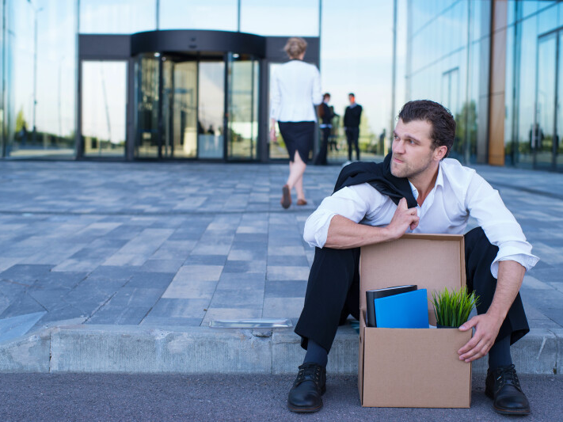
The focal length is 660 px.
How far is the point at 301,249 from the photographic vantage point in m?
5.00

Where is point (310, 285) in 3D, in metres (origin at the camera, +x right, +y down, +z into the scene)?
(0.12, 0.30, 2.63)

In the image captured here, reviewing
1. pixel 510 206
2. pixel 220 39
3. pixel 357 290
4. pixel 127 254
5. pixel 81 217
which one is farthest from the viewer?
pixel 220 39

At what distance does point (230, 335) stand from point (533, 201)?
6523 millimetres

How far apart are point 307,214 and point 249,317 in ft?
12.6

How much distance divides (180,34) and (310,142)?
10.2 m

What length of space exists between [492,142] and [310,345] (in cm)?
1644

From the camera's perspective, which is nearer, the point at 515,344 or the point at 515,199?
the point at 515,344

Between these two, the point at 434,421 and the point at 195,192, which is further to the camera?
the point at 195,192

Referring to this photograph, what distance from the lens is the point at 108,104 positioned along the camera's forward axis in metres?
18.0

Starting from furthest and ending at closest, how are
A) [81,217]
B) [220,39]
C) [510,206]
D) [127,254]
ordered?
[220,39]
[510,206]
[81,217]
[127,254]

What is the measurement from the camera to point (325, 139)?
55.6 feet

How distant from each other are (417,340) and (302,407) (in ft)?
1.61

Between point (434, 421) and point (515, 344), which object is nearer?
point (434, 421)

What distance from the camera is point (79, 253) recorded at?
468 cm

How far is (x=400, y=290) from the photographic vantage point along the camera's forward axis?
101 inches

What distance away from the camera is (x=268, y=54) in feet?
58.1

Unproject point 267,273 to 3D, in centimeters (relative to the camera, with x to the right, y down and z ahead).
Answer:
(-9, 40, 417)

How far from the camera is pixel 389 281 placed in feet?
8.77

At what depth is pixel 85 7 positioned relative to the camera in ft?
59.2

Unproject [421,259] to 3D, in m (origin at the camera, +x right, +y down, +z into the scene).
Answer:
(0.57, 0.20, 2.69)

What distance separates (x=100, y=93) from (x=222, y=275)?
1509 centimetres

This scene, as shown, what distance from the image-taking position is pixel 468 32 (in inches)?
724
